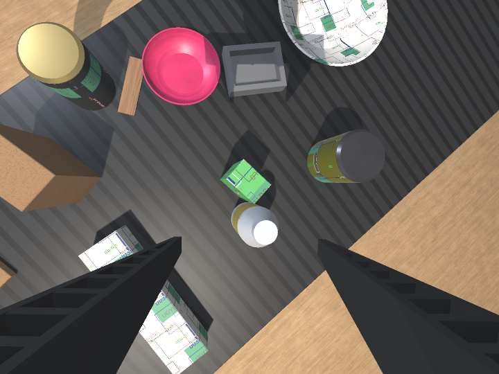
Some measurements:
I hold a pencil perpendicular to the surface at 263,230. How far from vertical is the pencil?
0 deg.
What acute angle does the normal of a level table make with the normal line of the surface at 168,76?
0 deg.
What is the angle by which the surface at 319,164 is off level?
90 deg.
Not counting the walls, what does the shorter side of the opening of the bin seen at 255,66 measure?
54 millimeters.
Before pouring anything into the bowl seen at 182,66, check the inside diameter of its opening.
110 millimeters.
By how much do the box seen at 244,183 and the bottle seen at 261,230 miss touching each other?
7 millimeters.
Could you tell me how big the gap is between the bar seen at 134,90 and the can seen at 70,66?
8 millimeters.
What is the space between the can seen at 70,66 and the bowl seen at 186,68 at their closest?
46 millimeters.
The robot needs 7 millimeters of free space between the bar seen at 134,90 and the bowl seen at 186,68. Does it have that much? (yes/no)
Yes.
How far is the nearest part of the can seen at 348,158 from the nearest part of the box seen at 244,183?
97 millimeters.
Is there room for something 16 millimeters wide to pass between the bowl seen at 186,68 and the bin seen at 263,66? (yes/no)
No.
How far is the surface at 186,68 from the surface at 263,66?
125 millimeters.
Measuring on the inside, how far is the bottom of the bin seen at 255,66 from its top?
19 millimeters.
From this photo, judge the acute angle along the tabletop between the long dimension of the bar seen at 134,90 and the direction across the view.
78 deg.
